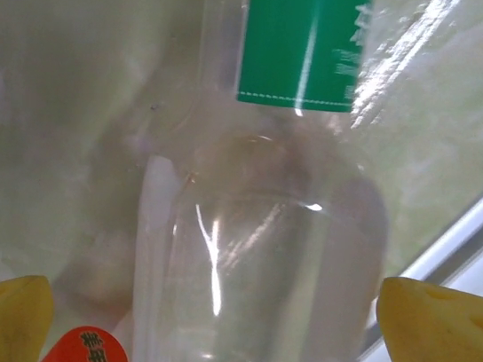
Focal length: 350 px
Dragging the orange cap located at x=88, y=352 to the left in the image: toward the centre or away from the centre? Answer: Away from the centre
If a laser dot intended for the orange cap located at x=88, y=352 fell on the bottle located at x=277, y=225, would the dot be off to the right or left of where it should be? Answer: Right
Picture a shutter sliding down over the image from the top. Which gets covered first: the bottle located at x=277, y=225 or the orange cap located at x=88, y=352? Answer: The bottle
